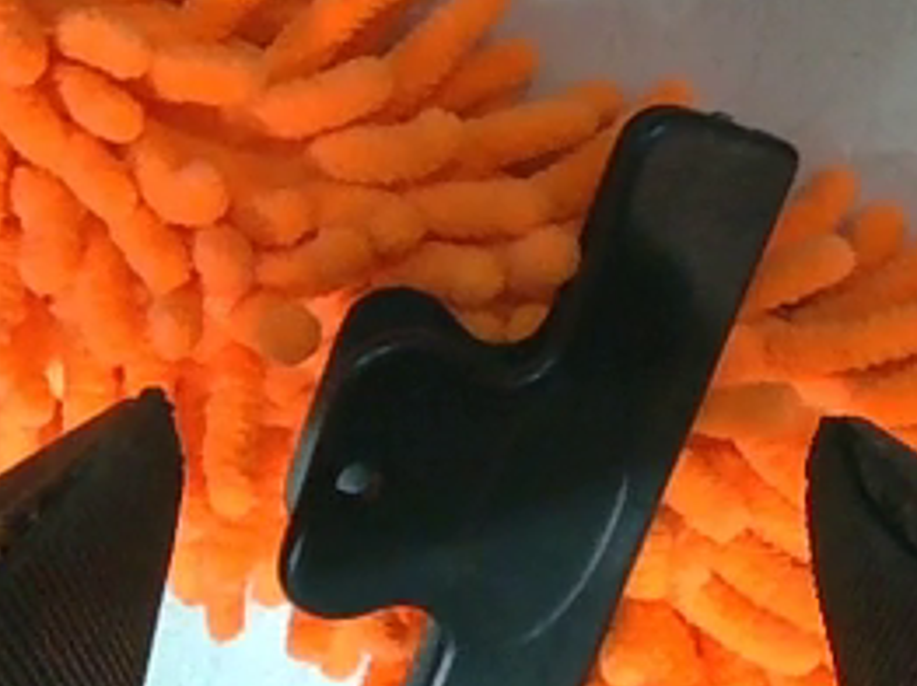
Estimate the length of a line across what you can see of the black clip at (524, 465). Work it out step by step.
True size ≈ 4.3 cm
Endpoints: (322, 382), (649, 517)
Size in the image = √((649 − 322)² + (517 − 382)²) = 354 px
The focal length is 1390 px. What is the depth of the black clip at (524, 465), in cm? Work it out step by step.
Distance = focal length × true size / size in the image = 1390 × 4.3 / 354 = 16.9 cm
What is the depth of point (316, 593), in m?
0.160
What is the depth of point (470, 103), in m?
0.186
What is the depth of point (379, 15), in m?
0.183
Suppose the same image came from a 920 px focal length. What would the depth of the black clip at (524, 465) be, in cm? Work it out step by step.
Distance = focal length × true size / size in the image = 920 × 4.3 / 354 = 11.2 cm
